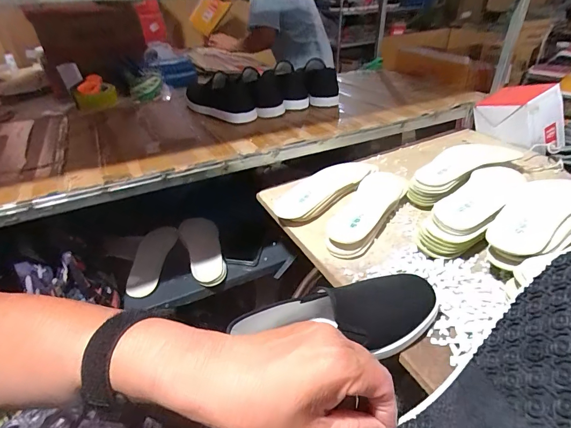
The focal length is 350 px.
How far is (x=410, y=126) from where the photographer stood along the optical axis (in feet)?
2.657

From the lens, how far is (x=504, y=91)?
2.748 ft

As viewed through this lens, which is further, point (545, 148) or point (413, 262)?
point (545, 148)

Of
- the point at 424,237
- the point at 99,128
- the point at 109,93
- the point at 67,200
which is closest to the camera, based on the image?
the point at 424,237

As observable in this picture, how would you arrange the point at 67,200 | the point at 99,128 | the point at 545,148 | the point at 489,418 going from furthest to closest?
the point at 99,128 > the point at 545,148 > the point at 67,200 > the point at 489,418

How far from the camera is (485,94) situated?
0.897 m

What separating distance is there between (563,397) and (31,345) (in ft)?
0.954

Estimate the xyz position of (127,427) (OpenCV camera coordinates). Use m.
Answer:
(-0.201, 0.272, 0.445)

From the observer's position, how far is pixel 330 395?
18.4cm

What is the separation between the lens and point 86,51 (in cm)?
110.1

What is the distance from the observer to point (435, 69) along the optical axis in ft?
3.463

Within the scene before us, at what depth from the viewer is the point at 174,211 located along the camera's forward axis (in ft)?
3.265

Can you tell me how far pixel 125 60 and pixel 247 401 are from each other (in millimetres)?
1160

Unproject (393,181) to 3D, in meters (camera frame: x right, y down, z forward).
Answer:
(0.201, -0.060, 0.650)

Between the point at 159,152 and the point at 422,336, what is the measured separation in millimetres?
569

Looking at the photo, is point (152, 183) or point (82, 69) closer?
point (152, 183)

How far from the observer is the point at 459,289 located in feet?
1.491

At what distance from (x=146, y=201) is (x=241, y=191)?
0.268 metres

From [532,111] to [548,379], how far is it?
2.570 ft

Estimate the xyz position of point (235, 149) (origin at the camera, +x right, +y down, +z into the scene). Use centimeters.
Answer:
(-9.8, -12.6, 68.9)

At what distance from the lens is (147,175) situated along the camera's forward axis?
0.614 meters

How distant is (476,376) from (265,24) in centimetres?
175.2
